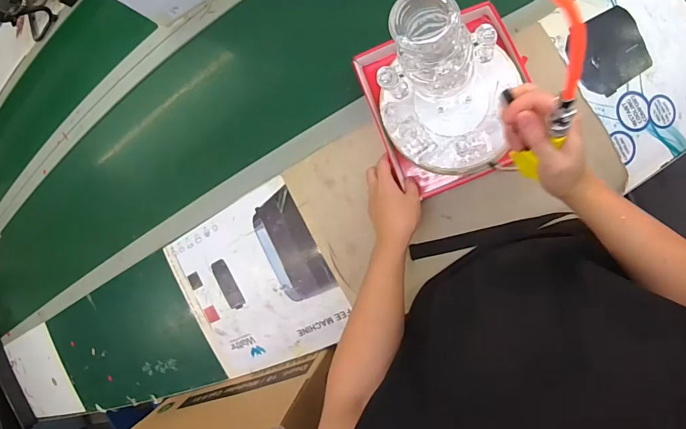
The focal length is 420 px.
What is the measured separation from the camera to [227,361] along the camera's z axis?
0.776 metres

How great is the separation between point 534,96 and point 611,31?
0.346 metres

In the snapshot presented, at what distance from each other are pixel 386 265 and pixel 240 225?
1.064ft

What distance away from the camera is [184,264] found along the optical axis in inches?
30.87

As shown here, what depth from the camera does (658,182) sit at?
0.872 meters

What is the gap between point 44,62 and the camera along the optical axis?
843 millimetres

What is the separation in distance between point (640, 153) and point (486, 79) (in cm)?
28.3

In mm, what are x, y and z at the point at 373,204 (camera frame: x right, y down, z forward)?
(43, -14, 588)

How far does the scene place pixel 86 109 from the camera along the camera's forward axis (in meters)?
0.852

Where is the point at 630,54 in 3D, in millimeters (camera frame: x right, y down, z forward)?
(456, -240, 504)

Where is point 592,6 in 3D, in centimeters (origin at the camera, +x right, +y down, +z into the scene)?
(39.8, -32.2, 51.2)

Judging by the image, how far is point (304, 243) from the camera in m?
0.699

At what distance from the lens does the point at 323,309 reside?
701 millimetres

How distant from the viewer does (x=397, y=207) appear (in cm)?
56.2

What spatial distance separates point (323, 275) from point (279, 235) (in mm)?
102

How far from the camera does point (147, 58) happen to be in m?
0.784
